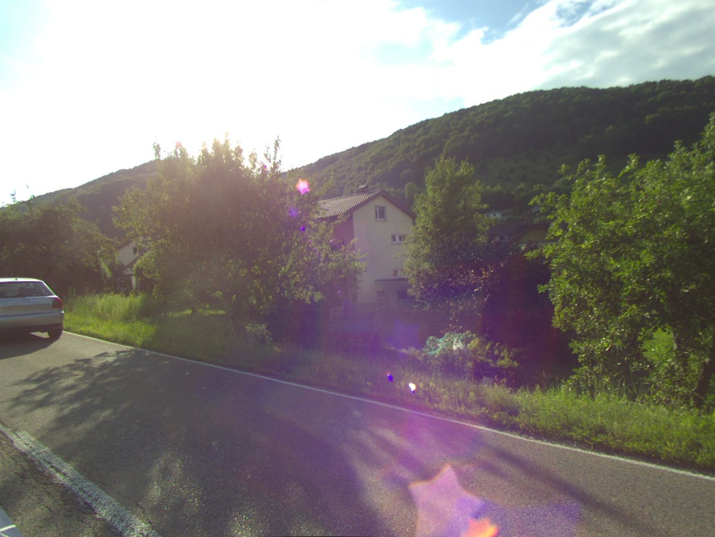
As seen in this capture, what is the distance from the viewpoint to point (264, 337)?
62.3 ft

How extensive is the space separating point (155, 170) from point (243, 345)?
5965 mm

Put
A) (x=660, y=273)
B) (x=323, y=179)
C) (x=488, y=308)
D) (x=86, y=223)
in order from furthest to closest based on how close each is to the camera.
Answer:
(x=86, y=223) → (x=488, y=308) → (x=323, y=179) → (x=660, y=273)

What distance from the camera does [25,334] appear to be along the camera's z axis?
7819 mm

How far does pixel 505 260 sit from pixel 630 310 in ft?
31.4

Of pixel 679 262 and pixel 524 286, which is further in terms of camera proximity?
pixel 524 286

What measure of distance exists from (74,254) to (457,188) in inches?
893

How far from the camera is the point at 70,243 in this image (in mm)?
26309

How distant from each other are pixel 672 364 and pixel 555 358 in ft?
31.7

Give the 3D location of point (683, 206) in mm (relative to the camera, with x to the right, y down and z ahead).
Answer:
(3921, -735, 5707)

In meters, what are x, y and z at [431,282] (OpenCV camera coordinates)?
(3.09, 0.57, 19.22)

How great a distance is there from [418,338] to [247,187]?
1147 centimetres

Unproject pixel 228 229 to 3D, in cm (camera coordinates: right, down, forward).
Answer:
(-323, -95, 1088)

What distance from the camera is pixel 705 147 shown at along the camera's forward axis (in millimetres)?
8363

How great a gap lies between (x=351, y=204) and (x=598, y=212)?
25.9m

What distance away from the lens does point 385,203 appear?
34730 mm

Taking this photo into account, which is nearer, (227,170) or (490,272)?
(227,170)

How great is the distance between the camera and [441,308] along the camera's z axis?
20800mm

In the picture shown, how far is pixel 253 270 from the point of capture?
45.7 ft

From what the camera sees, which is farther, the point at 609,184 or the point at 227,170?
the point at 227,170

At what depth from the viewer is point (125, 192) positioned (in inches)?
484

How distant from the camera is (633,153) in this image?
5939 millimetres

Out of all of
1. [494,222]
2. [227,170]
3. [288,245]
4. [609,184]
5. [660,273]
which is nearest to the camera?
[660,273]
